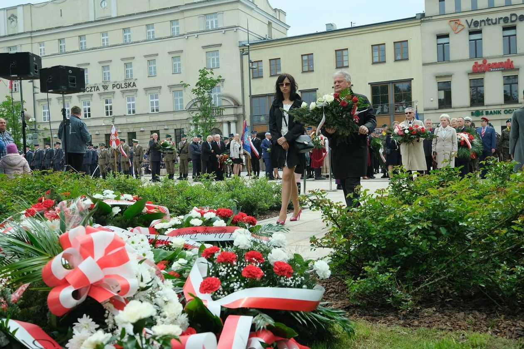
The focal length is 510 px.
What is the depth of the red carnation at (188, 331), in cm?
238.5
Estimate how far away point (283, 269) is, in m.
2.760
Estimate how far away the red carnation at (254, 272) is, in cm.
268.4
